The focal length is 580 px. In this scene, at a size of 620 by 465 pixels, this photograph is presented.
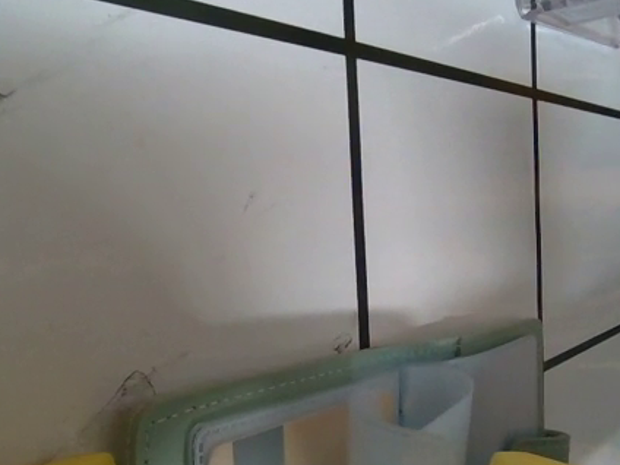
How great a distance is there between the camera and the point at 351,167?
0.141 m

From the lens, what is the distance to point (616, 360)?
0.272 m

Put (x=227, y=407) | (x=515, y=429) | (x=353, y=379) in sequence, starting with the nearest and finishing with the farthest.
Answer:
1. (x=227, y=407)
2. (x=353, y=379)
3. (x=515, y=429)

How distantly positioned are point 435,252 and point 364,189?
35mm

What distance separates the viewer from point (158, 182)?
10.4 cm

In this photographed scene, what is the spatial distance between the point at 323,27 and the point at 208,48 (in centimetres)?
3.4

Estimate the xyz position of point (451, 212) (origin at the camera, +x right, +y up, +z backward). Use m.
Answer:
(0.041, 0.006, -0.171)

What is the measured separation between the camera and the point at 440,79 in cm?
16.9

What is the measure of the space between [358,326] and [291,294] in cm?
2.4

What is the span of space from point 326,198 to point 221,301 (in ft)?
0.122

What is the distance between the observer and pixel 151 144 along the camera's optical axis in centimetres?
10.3

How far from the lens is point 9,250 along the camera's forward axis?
3.36 inches

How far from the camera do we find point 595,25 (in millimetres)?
229

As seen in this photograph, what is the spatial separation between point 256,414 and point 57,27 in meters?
0.077

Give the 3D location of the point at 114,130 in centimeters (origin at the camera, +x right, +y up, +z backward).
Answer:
(-3.3, 1.7, -9.8)

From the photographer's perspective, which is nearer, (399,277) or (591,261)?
(399,277)

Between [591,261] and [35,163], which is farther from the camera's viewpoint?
[591,261]

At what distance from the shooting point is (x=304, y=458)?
0.390 ft

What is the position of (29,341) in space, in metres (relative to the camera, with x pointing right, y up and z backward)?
(-0.043, -0.017, -0.087)

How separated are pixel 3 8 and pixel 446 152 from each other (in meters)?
0.120

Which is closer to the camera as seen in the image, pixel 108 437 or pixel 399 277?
pixel 108 437

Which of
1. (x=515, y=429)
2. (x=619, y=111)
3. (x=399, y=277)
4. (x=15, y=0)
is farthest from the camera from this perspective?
(x=619, y=111)

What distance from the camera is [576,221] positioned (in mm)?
238
